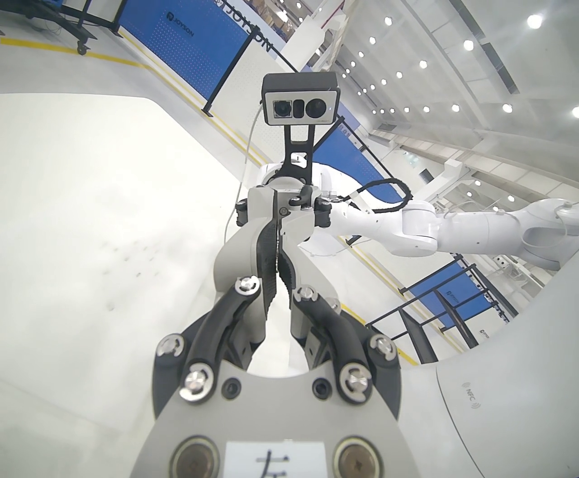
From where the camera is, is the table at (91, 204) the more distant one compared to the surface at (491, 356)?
Nope.

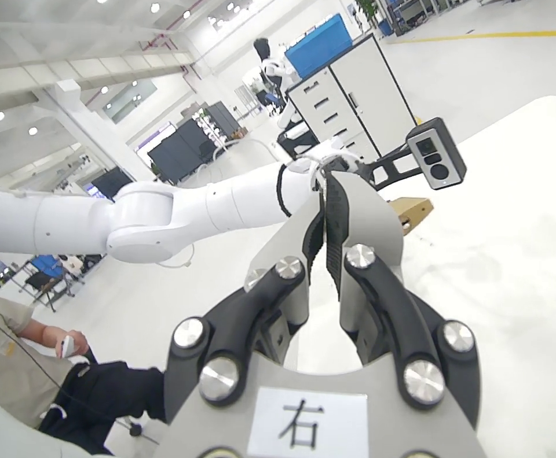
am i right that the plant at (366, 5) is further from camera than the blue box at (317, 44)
Yep.

